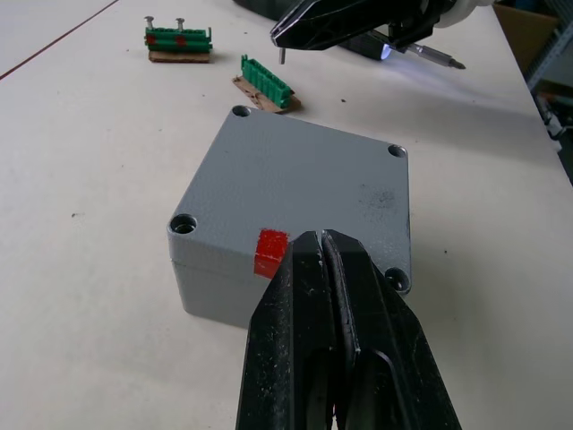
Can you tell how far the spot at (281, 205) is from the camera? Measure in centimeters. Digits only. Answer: 12.3
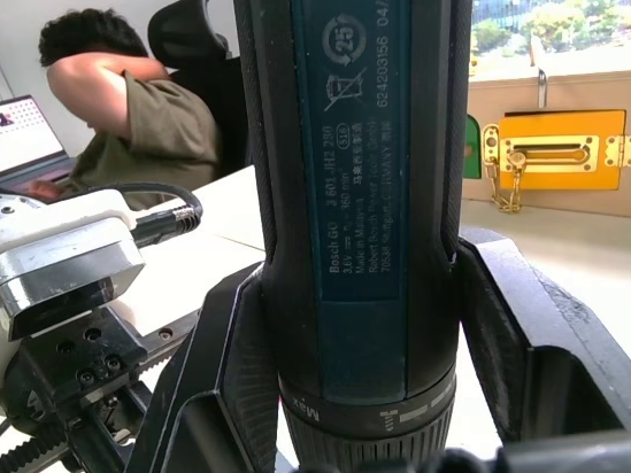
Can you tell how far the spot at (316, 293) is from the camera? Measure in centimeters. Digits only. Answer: 7.4
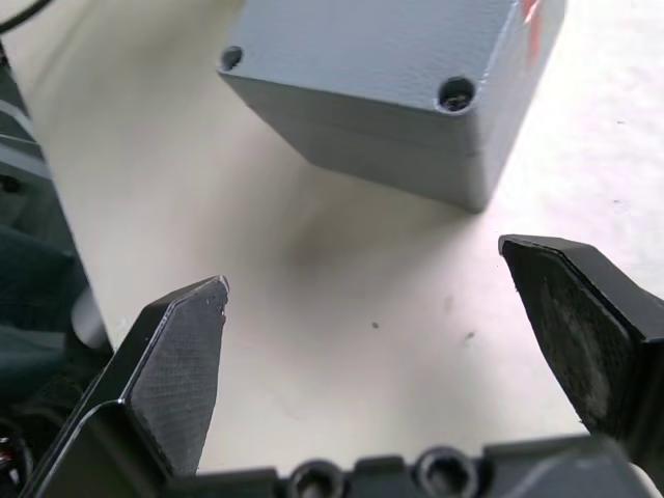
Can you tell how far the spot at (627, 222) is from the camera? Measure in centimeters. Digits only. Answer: 12.3
